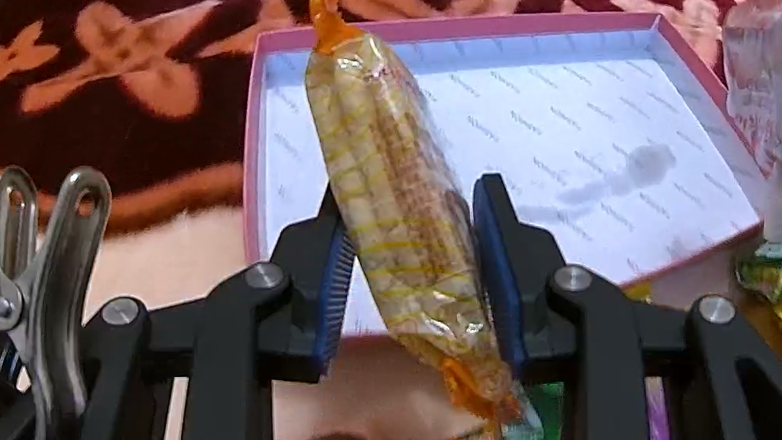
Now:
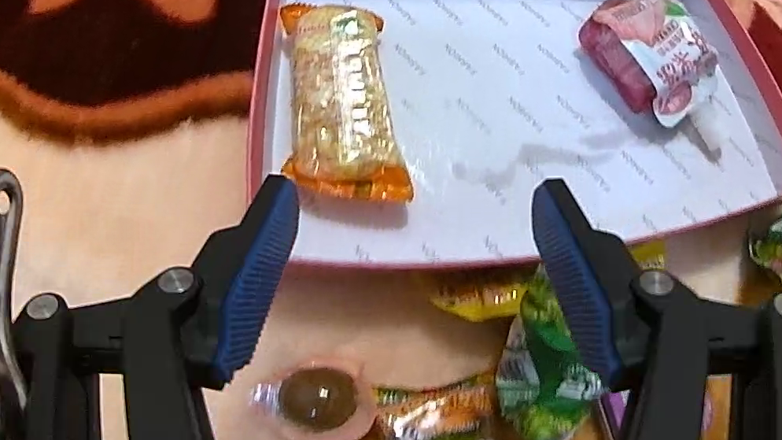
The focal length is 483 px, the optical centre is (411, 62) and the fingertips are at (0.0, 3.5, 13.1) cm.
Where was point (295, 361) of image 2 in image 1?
[310, 430]
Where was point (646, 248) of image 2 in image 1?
[634, 290]
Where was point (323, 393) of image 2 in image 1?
out of view
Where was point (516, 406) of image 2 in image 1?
out of view
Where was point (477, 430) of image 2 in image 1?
out of view
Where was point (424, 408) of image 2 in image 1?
out of view
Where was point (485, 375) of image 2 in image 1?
[490, 425]
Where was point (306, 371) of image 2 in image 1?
[320, 438]
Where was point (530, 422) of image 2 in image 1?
out of view
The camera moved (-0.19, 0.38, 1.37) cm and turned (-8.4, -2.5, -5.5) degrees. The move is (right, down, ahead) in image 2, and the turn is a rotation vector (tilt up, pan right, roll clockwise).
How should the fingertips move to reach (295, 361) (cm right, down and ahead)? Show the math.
Same point in image 1: (310, 430)
Lens distortion: too large to triangulate
Estimated depth ≈ 15.0 cm
Right of the camera ≈ -4.3 cm
Down from the camera ≈ 11.1 cm
From the fingertips = (right, down, depth) - fingertips = (-4.3, 11.1, 15.0) - (0.0, 3.5, 13.1) = (-4.3, 7.6, 1.9) cm
Is that point where the fingertips would close? no
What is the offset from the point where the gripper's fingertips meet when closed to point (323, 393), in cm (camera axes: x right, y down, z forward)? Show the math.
Same point in image 1: out of view, so can't triangulate
Estimated depth ≈ 12.9 cm
Right of the camera ≈ -2.9 cm
Down from the camera ≈ 10.9 cm
From the fingertips = (right, down, depth) - fingertips = (-2.9, 10.9, 12.9) - (0.0, 3.5, 13.1) = (-2.9, 7.4, -0.2) cm
Is that point where the fingertips would close? no
